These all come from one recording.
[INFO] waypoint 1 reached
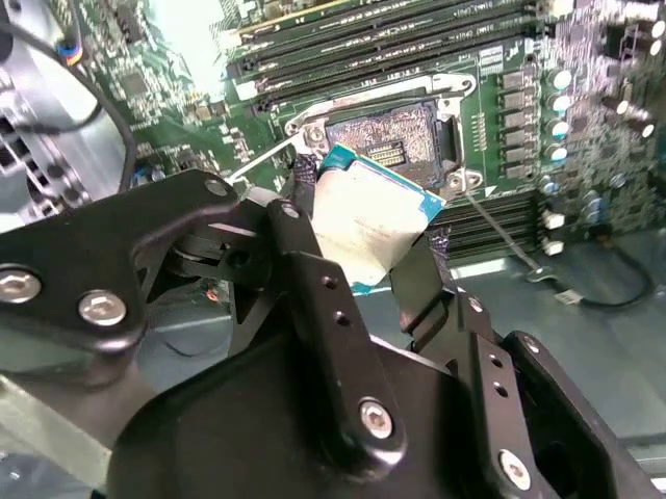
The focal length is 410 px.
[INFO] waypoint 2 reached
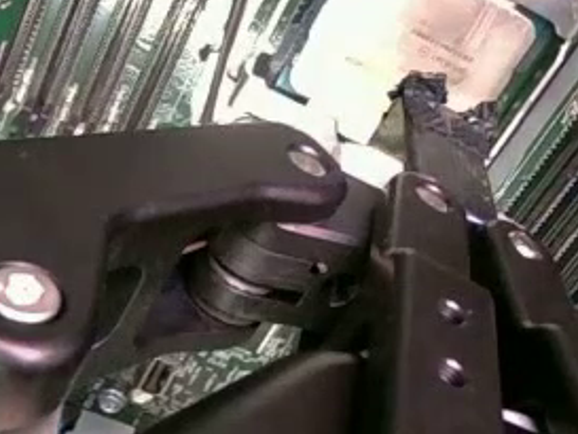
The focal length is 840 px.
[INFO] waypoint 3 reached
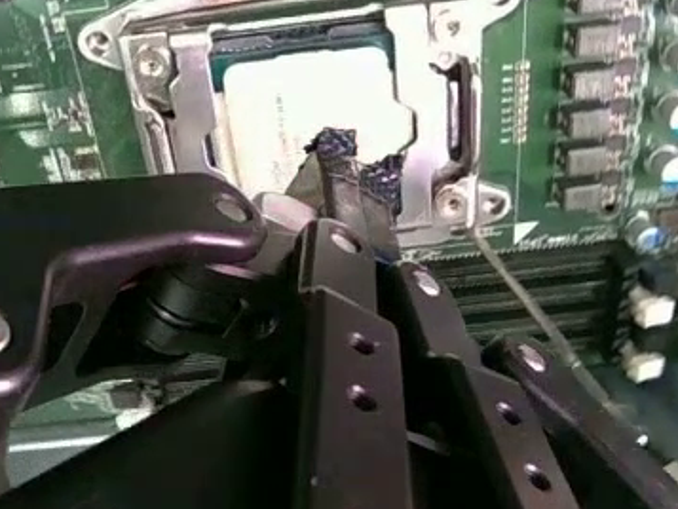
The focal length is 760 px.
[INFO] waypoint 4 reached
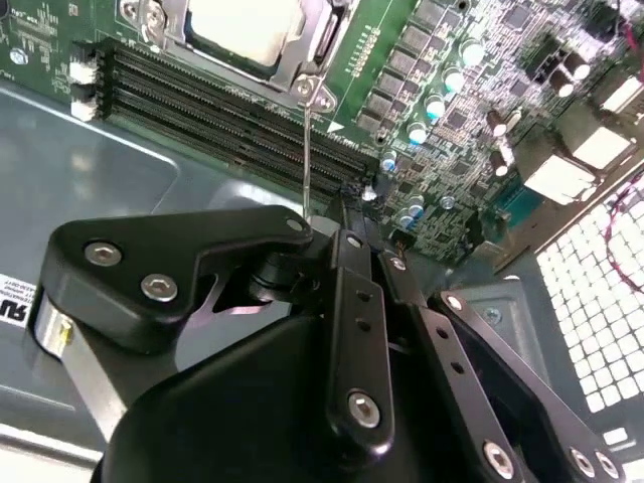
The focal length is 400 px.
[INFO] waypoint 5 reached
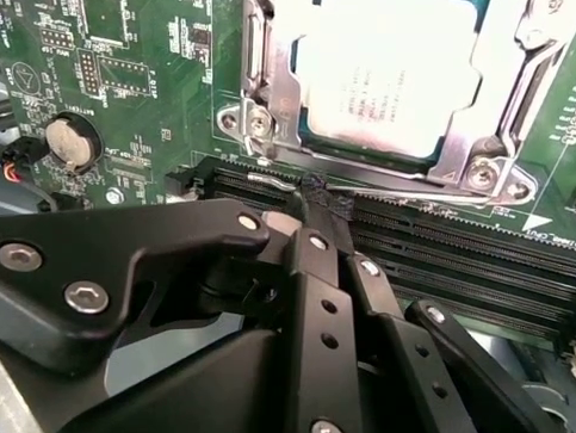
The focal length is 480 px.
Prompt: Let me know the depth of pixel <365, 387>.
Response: 8.6 cm

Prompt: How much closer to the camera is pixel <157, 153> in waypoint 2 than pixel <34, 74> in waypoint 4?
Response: 10.0 cm

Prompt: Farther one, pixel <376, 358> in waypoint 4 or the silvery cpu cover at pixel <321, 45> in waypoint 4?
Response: the silvery cpu cover at pixel <321, 45> in waypoint 4

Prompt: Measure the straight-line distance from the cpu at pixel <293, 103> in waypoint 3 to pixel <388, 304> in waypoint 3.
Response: 7.2 cm

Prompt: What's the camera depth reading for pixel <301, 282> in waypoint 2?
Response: 11.3 cm

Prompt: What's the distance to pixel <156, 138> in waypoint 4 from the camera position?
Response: 21.4 cm

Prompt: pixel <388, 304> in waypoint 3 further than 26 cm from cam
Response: no

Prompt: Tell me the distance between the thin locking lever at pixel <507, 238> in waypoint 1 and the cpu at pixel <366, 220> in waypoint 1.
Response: 15.5 cm

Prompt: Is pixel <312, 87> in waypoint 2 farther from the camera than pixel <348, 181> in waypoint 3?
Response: yes

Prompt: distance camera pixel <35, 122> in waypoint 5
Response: 19.1 cm

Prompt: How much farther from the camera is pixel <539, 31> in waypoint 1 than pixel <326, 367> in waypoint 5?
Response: 11.2 cm

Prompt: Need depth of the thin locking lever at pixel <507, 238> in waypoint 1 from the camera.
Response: 26.4 cm

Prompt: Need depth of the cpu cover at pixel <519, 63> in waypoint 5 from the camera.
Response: 12.0 cm

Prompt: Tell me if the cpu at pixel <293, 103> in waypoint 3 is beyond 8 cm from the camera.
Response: yes

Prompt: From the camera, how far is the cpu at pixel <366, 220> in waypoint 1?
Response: 14.6 cm

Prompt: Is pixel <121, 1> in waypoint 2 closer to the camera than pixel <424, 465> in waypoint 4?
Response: no

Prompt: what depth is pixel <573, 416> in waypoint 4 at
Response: 8.9 cm

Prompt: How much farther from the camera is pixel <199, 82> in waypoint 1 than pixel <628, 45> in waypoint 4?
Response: 6.2 cm

